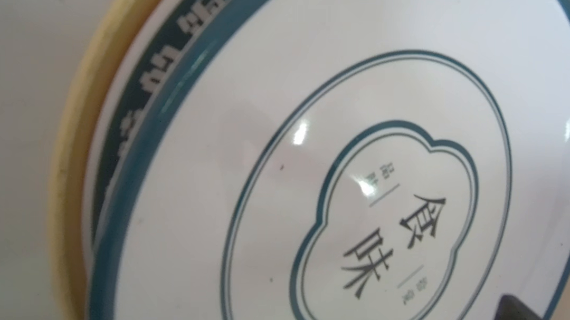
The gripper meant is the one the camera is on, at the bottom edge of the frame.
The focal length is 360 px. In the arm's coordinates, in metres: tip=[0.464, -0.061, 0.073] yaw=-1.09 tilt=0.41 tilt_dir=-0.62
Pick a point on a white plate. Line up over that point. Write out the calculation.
White plate: pixel (359, 173)
Spot straight below the gripper: (307, 294)
Error right in the picture ≈ 0.017 m
Error up in the picture ≈ 0.031 m
Picture right, in the arm's axes = (cos(yaw), sin(yaw)) = (cos(-1.09), sin(-1.09)) = (0.462, -0.887)
Picture up, in the arm's axes = (-sin(yaw), cos(yaw)) = (0.887, 0.462)
Move = error right × picture right + error up × picture up = 0.017 × (0.462, -0.887) + 0.031 × (0.887, 0.462) = (0.035, -0.001) m
Goal = tip + move = (0.464, -0.061) + (0.035, -0.001) = (0.499, -0.062) m
Length of the move = √(0.035² + (-0.001)²) = 0.035 m
Lined up to begin with (within 0.02 m)? 0.035 ≥ 0.02, so no
